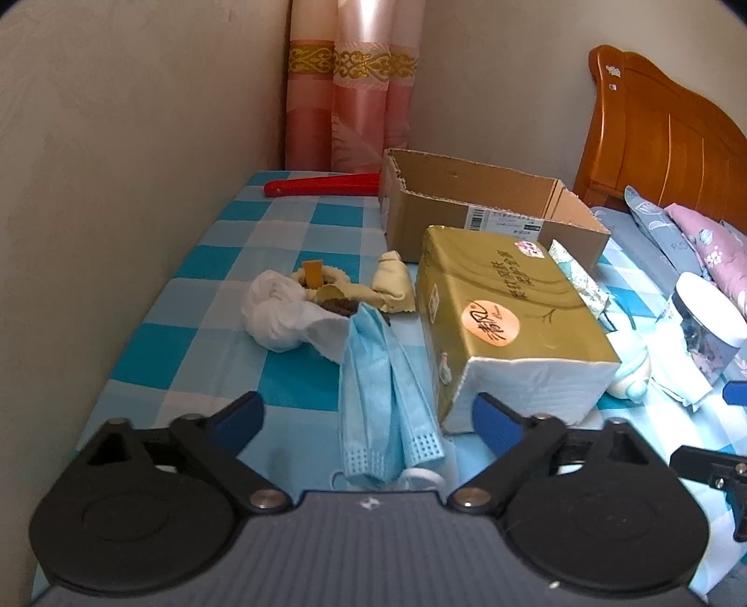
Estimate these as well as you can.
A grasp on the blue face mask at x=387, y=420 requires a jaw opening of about 3.4 centimeters.
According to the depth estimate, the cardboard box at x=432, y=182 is 38.7 centimeters from the camera.
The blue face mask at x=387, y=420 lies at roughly 13.3 centimeters from the camera.
